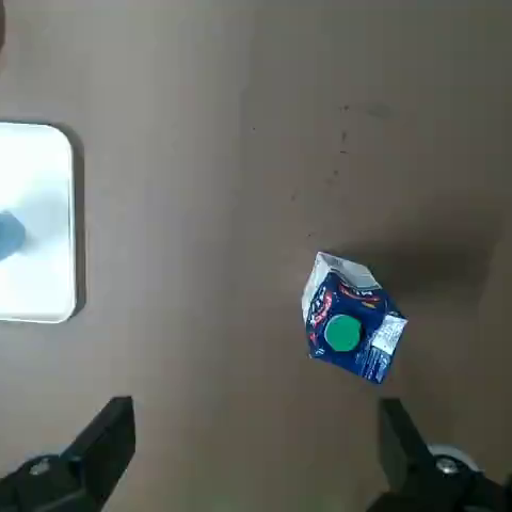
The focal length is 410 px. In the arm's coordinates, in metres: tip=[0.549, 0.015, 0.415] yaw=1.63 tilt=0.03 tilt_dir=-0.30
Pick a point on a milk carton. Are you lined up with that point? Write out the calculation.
Milk carton: pixel (349, 331)
Spot straight below the gripper: (280, 253)
Gap right in the image ≈ 0.067 m
Gap up in the image ≈ -0.046 m
Image right, in the arm's axes = (cos(yaw), sin(yaw)) = (cos(1.63), sin(1.63)) = (-0.059, 0.998)
Image up, in the arm's axes = (-sin(yaw), cos(yaw)) = (-0.998, -0.059)
Move = gap right × image right + gap up × image up = 0.067 × (-0.059, 0.998) + (-0.046) × (-0.998, -0.059) = (0.042, 0.070) m
Goal = tip + move = (0.549, 0.015) + (0.042, 0.070) = (0.591, 0.085) m
Length of the move = √(0.042² + 0.070²) = 0.082 m
Lined up (within 0.02 m)? 0.082 ≥ 0.02, so no
